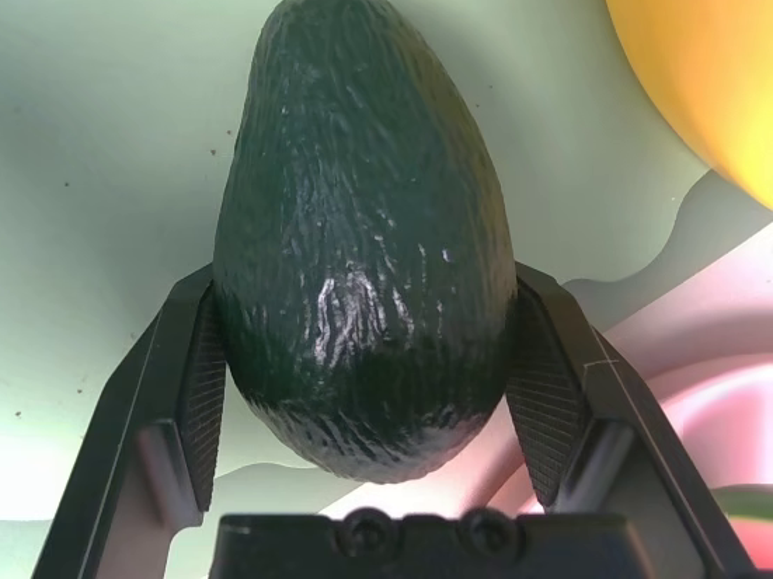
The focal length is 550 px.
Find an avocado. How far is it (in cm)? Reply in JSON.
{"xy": [366, 281], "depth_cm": 8.5}
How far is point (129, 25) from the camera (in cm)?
11.7
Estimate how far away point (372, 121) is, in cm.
8.8
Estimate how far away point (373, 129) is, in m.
0.088
